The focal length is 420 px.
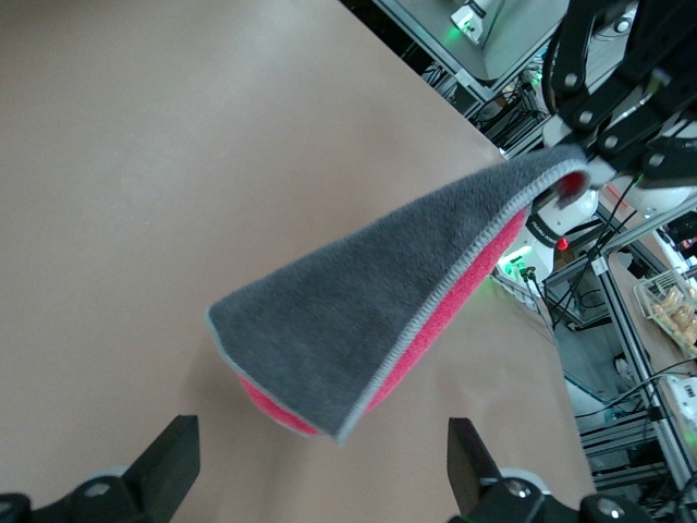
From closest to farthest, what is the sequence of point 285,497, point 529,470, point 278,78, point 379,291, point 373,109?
point 379,291, point 285,497, point 529,470, point 278,78, point 373,109

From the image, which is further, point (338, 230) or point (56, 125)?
point (338, 230)

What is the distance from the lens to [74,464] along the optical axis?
1.035 ft

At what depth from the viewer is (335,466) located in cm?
45.1

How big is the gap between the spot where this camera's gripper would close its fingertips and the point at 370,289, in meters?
0.116

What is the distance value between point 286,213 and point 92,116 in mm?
266

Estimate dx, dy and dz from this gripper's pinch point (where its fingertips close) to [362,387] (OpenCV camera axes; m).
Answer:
(0.017, 0.014, 0.101)

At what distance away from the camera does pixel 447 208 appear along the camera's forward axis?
9.94 inches

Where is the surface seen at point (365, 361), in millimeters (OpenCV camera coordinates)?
(8, 60, 266)

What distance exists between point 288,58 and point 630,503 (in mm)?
963

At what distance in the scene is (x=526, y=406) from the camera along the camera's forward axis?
0.747 metres

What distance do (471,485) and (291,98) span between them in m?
0.802

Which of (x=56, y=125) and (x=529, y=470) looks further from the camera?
(x=529, y=470)

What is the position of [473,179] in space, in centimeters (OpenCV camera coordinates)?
(7.3, -5.2, 25.4)

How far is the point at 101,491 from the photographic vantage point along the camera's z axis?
0.335 feet

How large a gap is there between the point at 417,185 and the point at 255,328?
28.67 inches

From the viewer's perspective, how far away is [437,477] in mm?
529

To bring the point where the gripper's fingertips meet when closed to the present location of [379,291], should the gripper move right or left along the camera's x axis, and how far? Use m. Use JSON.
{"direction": "right", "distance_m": 0.028}

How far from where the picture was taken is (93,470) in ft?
1.052

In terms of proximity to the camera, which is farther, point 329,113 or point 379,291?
point 329,113

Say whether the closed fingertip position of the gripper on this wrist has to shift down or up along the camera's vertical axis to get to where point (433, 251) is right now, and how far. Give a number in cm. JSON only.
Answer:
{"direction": "up", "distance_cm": 7.1}

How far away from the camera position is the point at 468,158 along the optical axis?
50.90 inches

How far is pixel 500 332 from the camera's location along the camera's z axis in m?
0.831

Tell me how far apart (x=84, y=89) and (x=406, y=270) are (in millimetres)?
488

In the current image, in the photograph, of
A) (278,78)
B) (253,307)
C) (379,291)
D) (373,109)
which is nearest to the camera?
(379,291)

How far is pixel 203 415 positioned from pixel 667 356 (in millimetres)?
1344

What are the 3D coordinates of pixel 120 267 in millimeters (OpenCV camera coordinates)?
(-231, 1, 418)
